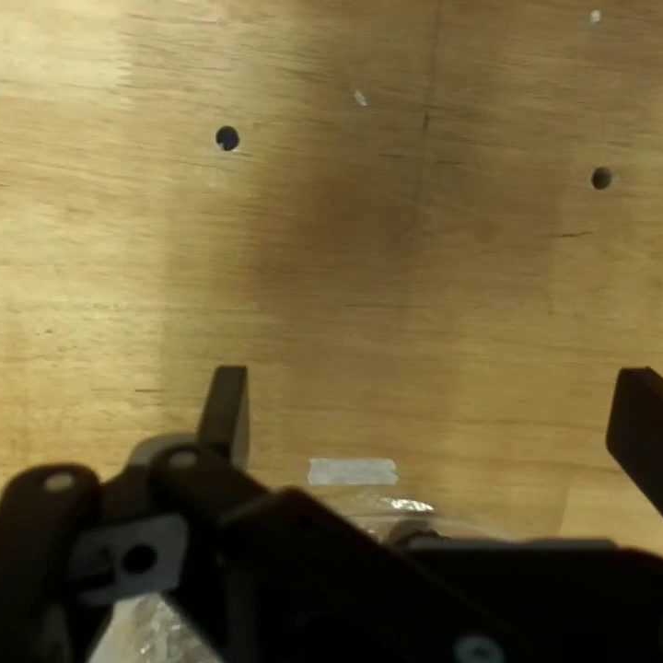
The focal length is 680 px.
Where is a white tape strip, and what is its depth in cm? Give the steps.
Location: (353, 472)
Endpoints: (308, 472), (396, 472)
Size in pixels = 396 - 308 = 88 px
Real size ≈ 4.1 cm
Depth = focal length × real size / size in pixels = 680 × 4.1 / 88 = 31.7 cm
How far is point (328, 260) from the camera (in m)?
0.284
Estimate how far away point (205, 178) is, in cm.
27.2
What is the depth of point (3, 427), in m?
0.290
